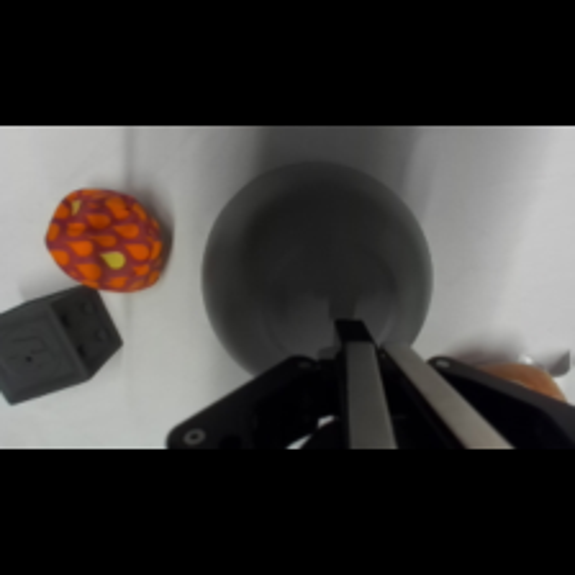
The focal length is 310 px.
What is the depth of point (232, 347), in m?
0.212
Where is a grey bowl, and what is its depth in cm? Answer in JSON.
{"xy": [301, 247], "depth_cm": 18.2}
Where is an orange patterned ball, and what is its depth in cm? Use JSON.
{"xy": [103, 240], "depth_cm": 18.5}
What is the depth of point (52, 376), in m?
0.201
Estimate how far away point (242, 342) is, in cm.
20.1
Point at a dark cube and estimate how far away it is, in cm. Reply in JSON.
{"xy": [50, 345], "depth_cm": 19.6}
